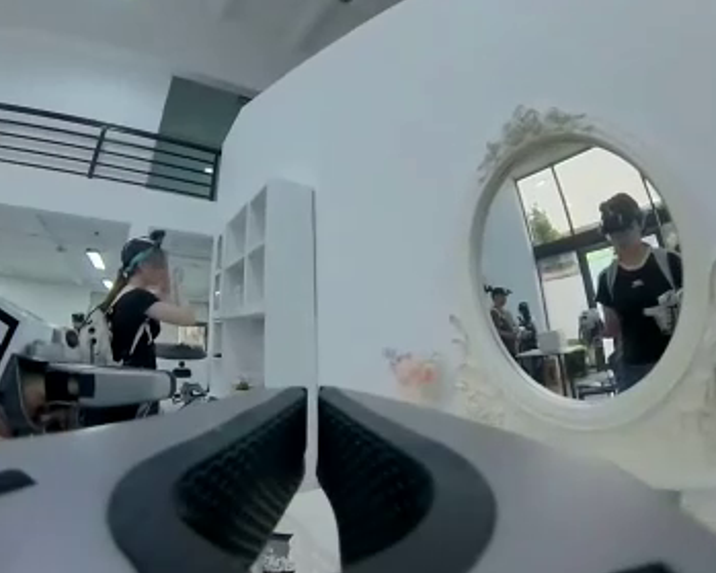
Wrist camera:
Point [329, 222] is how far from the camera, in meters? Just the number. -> 1.397
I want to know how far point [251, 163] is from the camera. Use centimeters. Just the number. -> 241.9
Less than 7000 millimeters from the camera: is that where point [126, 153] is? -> Yep
